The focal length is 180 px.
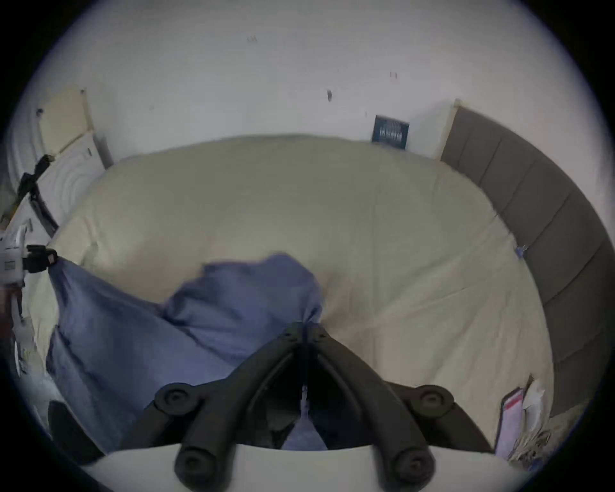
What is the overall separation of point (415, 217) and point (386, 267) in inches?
6.52

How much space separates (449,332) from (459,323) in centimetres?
2.8

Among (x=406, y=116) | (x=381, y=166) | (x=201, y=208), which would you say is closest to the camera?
(x=201, y=208)

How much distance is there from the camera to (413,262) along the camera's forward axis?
0.27 meters

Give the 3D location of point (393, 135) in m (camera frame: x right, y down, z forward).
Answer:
(0.411, -0.534, 0.706)

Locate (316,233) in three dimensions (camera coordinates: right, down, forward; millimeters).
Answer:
(15, -21, 306)

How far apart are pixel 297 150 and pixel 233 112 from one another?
1.458 ft

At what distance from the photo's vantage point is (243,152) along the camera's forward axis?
0.56 meters

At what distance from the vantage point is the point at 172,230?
298mm

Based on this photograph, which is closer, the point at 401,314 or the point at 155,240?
the point at 401,314

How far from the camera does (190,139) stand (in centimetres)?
74.1

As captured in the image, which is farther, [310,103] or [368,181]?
[310,103]

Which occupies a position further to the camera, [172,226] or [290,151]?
[290,151]

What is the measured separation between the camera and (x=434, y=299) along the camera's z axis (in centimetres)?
22.8

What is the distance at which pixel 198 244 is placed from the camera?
28.0 cm

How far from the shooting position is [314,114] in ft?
2.23

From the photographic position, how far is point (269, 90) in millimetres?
593

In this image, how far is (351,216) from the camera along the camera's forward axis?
33.9 cm

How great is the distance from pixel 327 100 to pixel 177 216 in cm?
74.1

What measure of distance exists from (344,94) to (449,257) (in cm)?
75.6

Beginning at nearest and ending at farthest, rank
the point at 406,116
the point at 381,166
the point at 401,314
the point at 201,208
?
the point at 401,314
the point at 201,208
the point at 381,166
the point at 406,116

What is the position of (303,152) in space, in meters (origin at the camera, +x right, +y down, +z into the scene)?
(-0.013, -0.316, 0.562)

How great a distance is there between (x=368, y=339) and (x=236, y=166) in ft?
1.74
